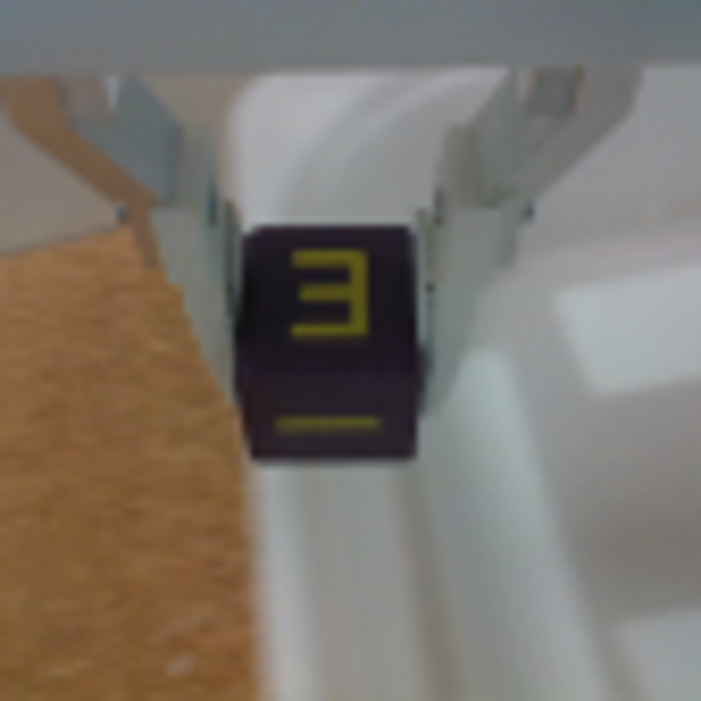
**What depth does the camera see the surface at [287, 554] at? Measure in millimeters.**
About 215 mm.

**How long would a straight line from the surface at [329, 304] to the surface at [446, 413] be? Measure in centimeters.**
About 14.3 cm.

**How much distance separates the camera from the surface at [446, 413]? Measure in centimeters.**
About 30.9 cm.

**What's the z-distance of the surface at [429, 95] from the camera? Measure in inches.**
About 10.5 in.

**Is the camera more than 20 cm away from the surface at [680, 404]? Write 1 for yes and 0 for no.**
1

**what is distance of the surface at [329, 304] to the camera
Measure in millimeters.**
About 175 mm.

